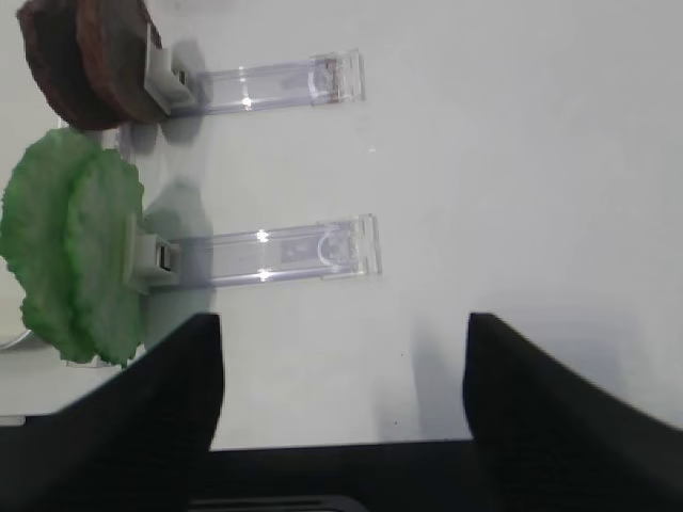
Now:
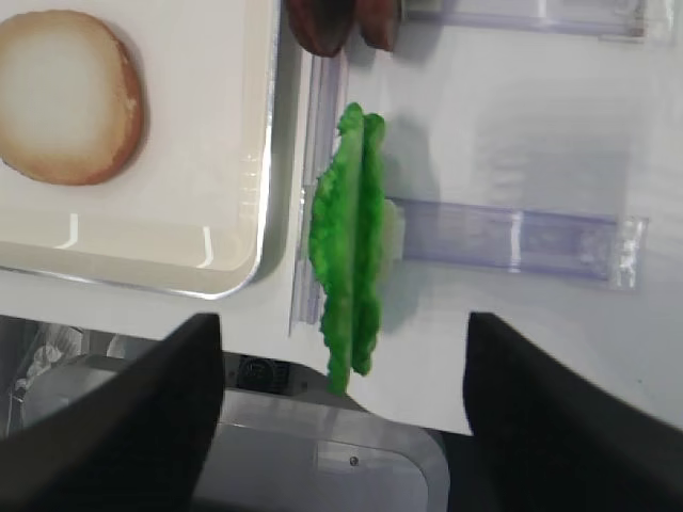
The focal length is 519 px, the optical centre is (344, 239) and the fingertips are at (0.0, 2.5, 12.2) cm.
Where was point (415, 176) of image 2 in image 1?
[191, 222]
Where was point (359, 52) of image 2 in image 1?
[142, 142]
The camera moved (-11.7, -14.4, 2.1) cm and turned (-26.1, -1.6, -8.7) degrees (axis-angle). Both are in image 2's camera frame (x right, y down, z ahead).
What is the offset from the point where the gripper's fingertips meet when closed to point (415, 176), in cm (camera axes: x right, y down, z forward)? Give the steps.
Same point in image 1: (191, 222)
Lens distortion: small
With the camera's turn undone = (191, 222) rotated by (26.1, 1.6, 8.7) degrees = (211, -61)
Shift in y = -61 - 176 = -237 px
Pixels from centre = -61 - 239 = -300 px
Depth = (focal length × move down - pixels from centre × move ahead) / shift = (519 × (-14.4) - (-300) × 2.1) / (-237) = (-7473.6 - (-630)) / (-237) = -6843.6 / (-237) = 28.9 cm
Right of the camera = (x - centre x) × depth / focal length = (415 - 344) × 28.9 / 519 = 4.0 cm
Down from the camera = (y - centre y) × depth / focal length = (176 - 239) × 28.9 / 519 = -3.5 cm
From the fingertips = (right, down, depth) - fingertips = (4.0, -3.5, 28.9) - (0.0, 2.5, 12.2) = (4.0, -6.0, 16.7) cm
If I closed now, would that point be between the fingertips? no
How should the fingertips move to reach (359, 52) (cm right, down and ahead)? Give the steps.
Same point in image 1: (142, 142)
Lens distortion: small
With the camera's turn undone = (142, 142) rotated by (26.1, 1.6, 8.7) degrees = (154, -183)
Shift in y = -183 - 52 = -235 px
Pixels from centre = -183 - 239 = -422 px
Depth = (focal length × move down - pixels from centre × move ahead) / shift = (519 × (-14.4) - (-422) × 2.1) / (-235) = (-7473.6 - (-886.2)) / (-235) = -6587.4 / (-235) = 28.0 cm
Right of the camera = (x - centre x) × depth / focal length = (359 - 344) × 28.0 / 519 = 0.8 cm
Down from the camera = (y - centre y) × depth / focal length = (52 - 239) × 28.0 / 519 = -10.1 cm
From the fingertips = (right, down, depth) - fingertips = (0.8, -10.1, 28.0) - (0.0, 2.5, 12.2) = (0.8, -12.6, 15.8) cm
If I closed now, would that point be between the fingertips? no
